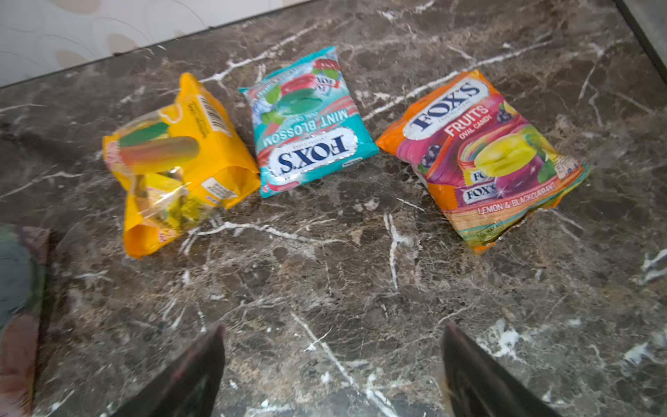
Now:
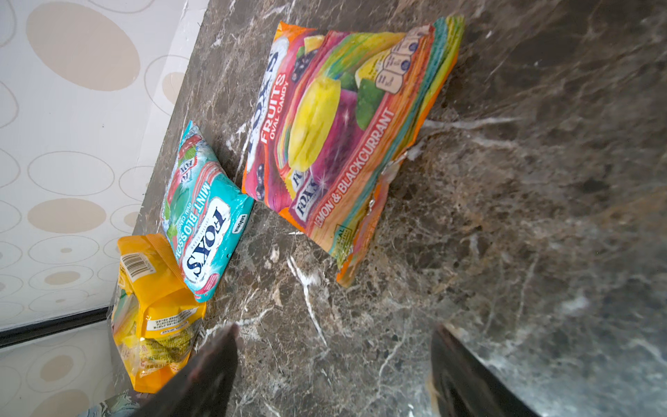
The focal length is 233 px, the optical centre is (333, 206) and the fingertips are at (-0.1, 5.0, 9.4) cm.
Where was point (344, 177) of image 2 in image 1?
[518, 198]
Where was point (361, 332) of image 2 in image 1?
[435, 291]
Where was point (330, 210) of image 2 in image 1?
[499, 209]
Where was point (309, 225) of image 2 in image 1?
[467, 207]
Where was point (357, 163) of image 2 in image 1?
[528, 197]
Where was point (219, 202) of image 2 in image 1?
[348, 134]
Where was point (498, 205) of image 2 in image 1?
[559, 262]
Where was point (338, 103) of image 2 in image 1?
[531, 159]
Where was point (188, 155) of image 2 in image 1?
[328, 73]
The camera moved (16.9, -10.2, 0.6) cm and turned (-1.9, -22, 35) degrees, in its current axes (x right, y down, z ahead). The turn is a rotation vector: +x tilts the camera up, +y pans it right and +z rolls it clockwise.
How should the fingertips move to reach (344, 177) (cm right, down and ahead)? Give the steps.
Match in image 1: (518, 198)
Lens distortion: small
Without the rotation = (518, 198) rotated by (1.9, 22, -35) degrees = (665, -14)
Shift in x = 665 - 344 = 321 px
Pixels from centre = 665 - 333 = 332 px
Depth = (focal length * move right - pixels from centre * move ahead) / shift = (233 * 16.9 - 332 * 0.6) / 321 = (3937.7 - 199.2) / 321 = 3738.5 / 321 = 11.6 cm
Right of the camera = (x - centre x) * depth / focal length = (344 - 333) * 11.6 / 233 = 0.5 cm
Down from the camera = (y - centre y) * depth / focal length = (177 - 206) * 11.6 / 233 = -1.4 cm
Offset = (right, down, depth) - fingertips = (0.5, -1.4, 11.6) - (-0.1, 5.0, 9.4) = (0.6, -6.4, 2.2) cm
Between the fingers? no
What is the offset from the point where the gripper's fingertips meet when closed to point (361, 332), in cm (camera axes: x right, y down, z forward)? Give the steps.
Match in image 1: (435, 291)
Lens distortion: small
Without the rotation = (435, 291) rotated by (1.9, 22, -35) degrees = (609, 179)
Shift in x = 609 - 361 = 248 px
Pixels from centre = 609 - 333 = 276 px
Depth = (focal length * move right - pixels from centre * move ahead) / shift = (233 * 16.9 - 276 * 0.6) / 248 = (3937.7 - 165.6) / 248 = 3772.1 / 248 = 15.2 cm
Right of the camera ~ 1.8 cm
Down from the camera ~ 7.7 cm
Offset = (right, down, depth) - fingertips = (1.8, 7.7, 15.2) - (-0.1, 5.0, 9.4) = (1.9, 2.7, 5.8) cm
Between the fingers? no
